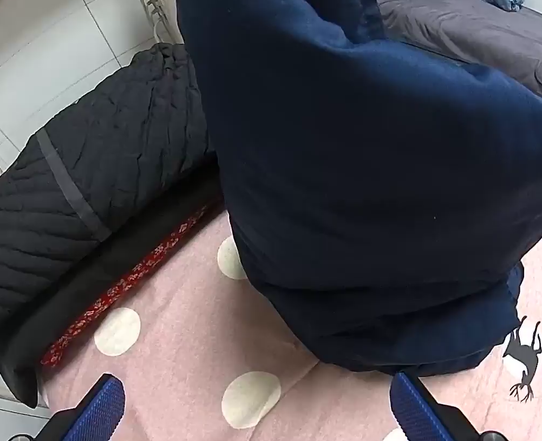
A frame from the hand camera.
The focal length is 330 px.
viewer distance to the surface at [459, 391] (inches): 10.5
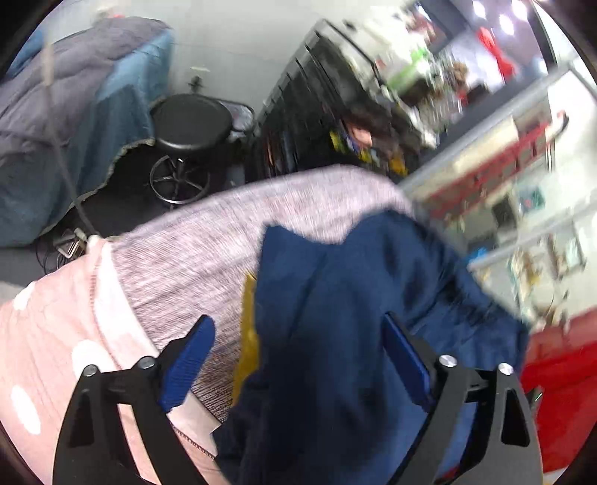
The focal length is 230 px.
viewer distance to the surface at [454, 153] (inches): 54.4
